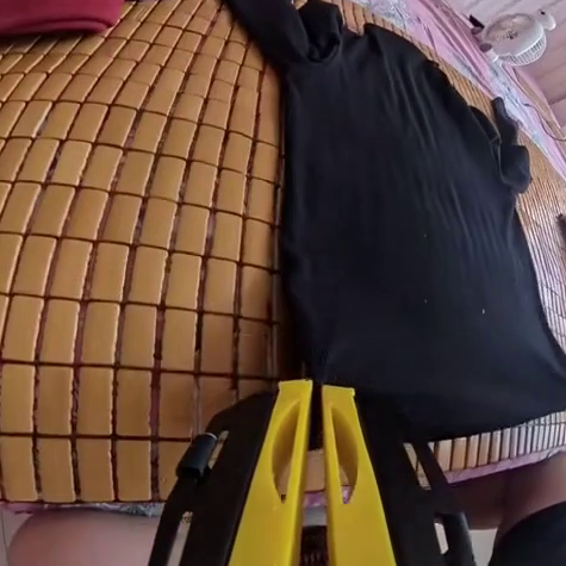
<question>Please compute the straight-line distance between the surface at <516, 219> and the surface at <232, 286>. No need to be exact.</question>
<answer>I'd say 20 inches.</answer>
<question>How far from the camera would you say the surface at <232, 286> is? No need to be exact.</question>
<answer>Estimated at 9 inches.</answer>
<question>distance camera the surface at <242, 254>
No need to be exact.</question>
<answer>That's 10 inches.</answer>
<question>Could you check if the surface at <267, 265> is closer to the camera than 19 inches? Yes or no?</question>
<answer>Yes</answer>
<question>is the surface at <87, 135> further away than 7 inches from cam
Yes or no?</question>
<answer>Yes</answer>
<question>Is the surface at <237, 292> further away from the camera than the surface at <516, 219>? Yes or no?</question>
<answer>No</answer>
